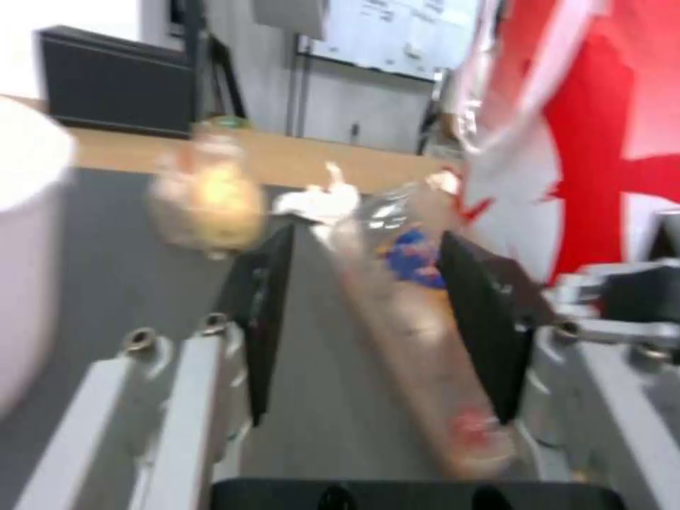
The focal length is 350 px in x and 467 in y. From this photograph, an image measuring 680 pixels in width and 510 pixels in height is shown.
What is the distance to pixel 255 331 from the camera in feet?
0.271

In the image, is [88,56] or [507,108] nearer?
[507,108]

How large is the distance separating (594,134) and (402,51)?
3.086 metres

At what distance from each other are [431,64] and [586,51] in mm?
3266

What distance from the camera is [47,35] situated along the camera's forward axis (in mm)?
451

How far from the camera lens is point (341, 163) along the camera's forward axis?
650 mm

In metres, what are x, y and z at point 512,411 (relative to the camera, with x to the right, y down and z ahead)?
(0.045, 0.031, 0.089)

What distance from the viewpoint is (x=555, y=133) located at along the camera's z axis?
29.5 centimetres

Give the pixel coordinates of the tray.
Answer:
[407,297]

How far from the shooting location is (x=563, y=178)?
29.8 centimetres

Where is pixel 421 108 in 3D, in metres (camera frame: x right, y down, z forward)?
(0.829, -1.141, 3.512)

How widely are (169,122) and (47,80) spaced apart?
6.11 inches

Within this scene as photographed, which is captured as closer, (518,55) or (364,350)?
(364,350)

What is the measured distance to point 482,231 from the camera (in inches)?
17.16

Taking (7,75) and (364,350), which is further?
(7,75)

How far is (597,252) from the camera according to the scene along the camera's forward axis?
0.271 m

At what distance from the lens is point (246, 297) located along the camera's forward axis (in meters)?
0.090

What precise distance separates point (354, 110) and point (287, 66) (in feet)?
2.335
